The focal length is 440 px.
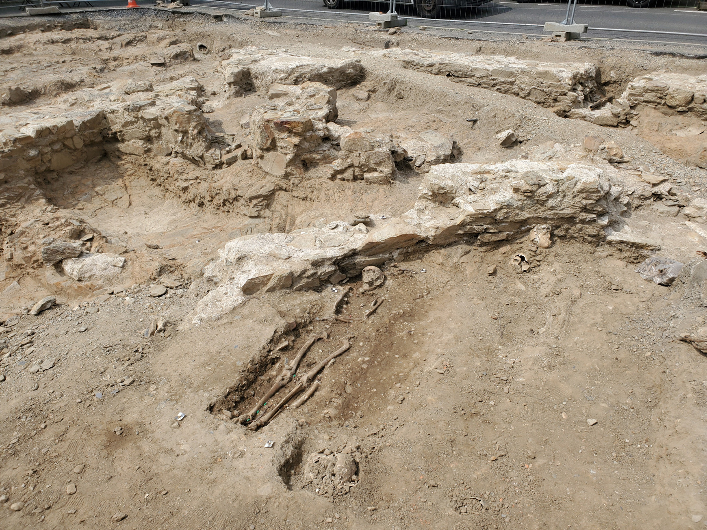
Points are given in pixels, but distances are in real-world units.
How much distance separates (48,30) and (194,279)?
1161cm

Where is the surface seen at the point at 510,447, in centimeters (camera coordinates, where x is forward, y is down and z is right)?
(325, 134, 115)

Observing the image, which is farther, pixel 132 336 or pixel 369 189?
pixel 369 189

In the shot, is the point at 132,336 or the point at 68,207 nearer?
the point at 132,336

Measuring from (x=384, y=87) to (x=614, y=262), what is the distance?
572cm

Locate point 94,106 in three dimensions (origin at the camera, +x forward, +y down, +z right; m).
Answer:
(7.39, -2.64, -4.31)

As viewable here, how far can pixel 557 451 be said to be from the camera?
318 cm

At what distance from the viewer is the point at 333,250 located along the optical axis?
4.76m

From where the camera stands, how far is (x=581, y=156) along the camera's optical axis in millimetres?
5816

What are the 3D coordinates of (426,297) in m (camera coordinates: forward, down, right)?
(4.67, 0.34, 0.77)

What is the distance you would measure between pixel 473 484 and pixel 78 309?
4244mm

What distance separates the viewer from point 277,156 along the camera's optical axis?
6246mm

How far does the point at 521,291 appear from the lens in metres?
4.57

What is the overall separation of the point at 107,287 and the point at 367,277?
3.01 meters

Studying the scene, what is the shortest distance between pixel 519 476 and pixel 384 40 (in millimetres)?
9880

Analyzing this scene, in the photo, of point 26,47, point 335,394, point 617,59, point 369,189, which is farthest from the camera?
point 26,47

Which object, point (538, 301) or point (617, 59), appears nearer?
point (538, 301)

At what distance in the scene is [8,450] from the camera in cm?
326

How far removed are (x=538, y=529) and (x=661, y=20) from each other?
12.0 metres

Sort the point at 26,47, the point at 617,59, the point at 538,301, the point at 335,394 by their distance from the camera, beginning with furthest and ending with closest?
1. the point at 26,47
2. the point at 617,59
3. the point at 538,301
4. the point at 335,394

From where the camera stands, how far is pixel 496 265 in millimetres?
4789

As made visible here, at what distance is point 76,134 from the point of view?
6.85 metres

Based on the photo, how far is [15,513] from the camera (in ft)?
9.46
